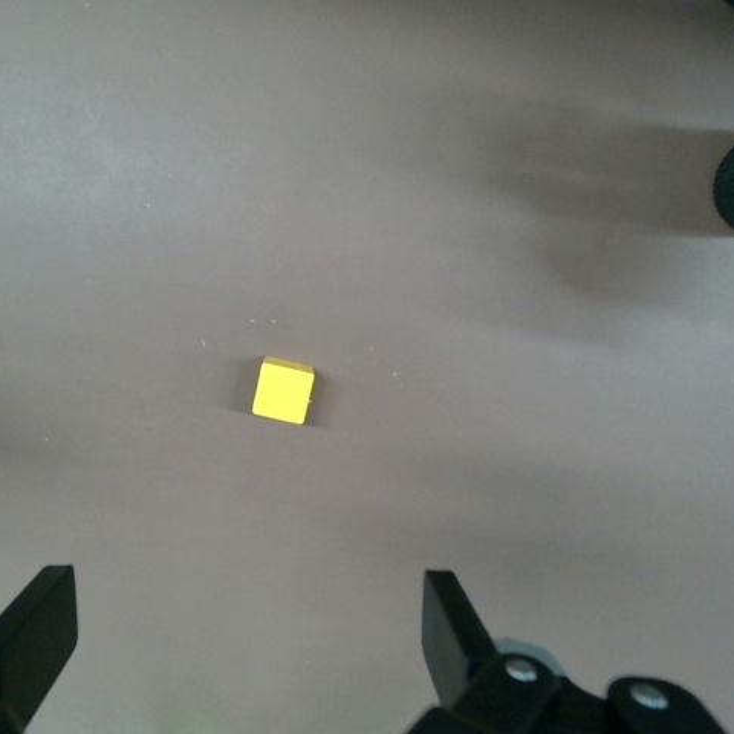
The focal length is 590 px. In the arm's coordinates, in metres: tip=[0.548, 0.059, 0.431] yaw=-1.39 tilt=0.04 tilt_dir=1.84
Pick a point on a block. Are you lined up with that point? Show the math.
Block: pixel (283, 390)
Where the gripper would land: (295, 382)
Error right in the image ≈ -0.011 m
Error up in the image ≈ -0.008 m
Image right, in the arm's axes = (cos(yaw), sin(yaw)) = (cos(-1.39), sin(-1.39)) = (0.180, -0.984)
Image up, in the arm's axes = (-sin(yaw), cos(yaw)) = (0.984, 0.180)
Move = error right × image right + error up × image up = -0.011 × (0.180, -0.984) + (-0.008) × (0.984, 0.180) = (-0.010, 0.009) m
Target = tip + move = (0.548, 0.059) + (-0.010, 0.009) = (0.538, 0.068) m
Length of the move = √((-0.010)² + 0.009²) = 0.013 m
Lined up (within 0.02 m)? 0.013 < 0.02, so yes
